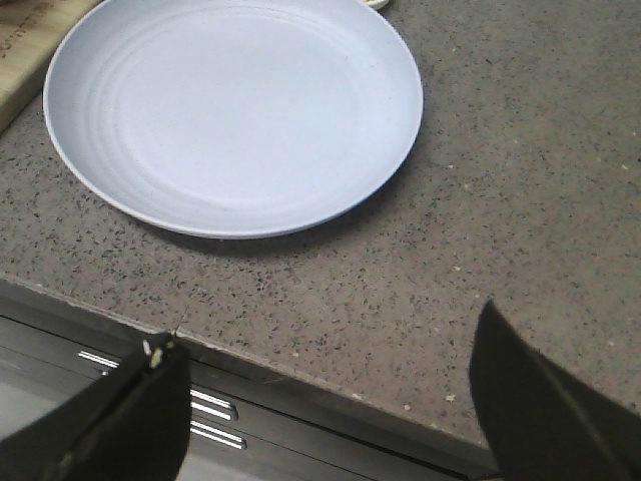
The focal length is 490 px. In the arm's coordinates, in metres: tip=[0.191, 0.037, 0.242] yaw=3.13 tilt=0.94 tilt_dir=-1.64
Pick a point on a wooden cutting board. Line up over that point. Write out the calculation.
Wooden cutting board: pixel (34, 25)
Spot straight below the gripper: (307, 457)
Offset right in the image ≈ -0.186 m
Offset up in the image ≈ 0.263 m
Image right, in the arm's axes = (cos(yaw), sin(yaw)) = (cos(3.13), sin(3.13)) = (-1.000, 0.012)
Image up, in the arm's axes = (-sin(yaw), cos(yaw)) = (-0.012, -1.000)
Move = offset right * image right + offset up * image up = -0.186 * (-1.000, 0.012) + 0.263 * (-0.012, -1.000) = (0.183, -0.265) m
New position = tip + move = (0.191, 0.037) + (0.183, -0.265) = (0.374, -0.228) m
Distance to move = sqrt(0.183^2 + (-0.265)^2) = 0.322 m
Lined up before the move (within 0.02 m)? 0.322 >= 0.02, so no
